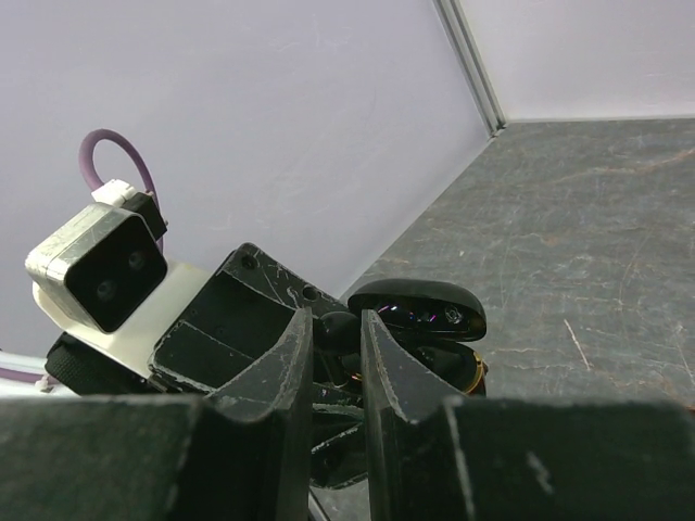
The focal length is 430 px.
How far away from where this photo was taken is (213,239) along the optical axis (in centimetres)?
67.9

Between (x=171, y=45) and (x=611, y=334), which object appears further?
(x=171, y=45)

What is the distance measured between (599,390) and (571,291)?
0.425 feet

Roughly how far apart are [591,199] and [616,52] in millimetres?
240

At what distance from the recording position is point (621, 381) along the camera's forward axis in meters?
0.395

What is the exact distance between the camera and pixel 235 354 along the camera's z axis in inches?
6.98

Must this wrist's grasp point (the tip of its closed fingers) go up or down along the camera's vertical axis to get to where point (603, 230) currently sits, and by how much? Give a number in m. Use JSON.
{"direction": "up", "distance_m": 0.059}

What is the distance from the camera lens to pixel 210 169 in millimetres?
648

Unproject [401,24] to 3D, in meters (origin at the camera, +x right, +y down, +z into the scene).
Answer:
(0.099, -0.419, 0.745)

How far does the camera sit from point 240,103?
2.118 feet

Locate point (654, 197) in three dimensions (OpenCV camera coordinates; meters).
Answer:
(0.385, -0.080, 0.523)

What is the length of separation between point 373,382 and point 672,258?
50.6cm

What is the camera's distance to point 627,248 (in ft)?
1.618

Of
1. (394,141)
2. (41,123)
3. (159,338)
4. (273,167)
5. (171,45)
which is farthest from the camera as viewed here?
(394,141)

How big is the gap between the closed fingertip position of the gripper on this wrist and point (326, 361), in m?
0.020

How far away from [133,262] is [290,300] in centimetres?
6.9

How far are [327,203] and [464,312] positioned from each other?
24.78 inches

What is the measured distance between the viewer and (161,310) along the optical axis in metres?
0.194

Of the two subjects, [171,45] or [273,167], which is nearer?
[171,45]

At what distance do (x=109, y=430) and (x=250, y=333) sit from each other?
0.525 ft

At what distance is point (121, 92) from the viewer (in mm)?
563

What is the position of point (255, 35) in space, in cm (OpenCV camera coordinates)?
(-13.4, -33.9, 63.1)

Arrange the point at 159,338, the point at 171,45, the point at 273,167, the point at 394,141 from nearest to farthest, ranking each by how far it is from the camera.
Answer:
the point at 159,338, the point at 171,45, the point at 273,167, the point at 394,141

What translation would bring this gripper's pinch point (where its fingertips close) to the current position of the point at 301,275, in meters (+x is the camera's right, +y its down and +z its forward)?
(-0.079, 0.004, 0.628)

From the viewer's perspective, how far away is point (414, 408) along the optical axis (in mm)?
69

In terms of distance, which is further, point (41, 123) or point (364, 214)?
point (364, 214)

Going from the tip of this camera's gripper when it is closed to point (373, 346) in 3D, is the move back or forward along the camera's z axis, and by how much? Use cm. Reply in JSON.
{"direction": "back", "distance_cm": 4.2}
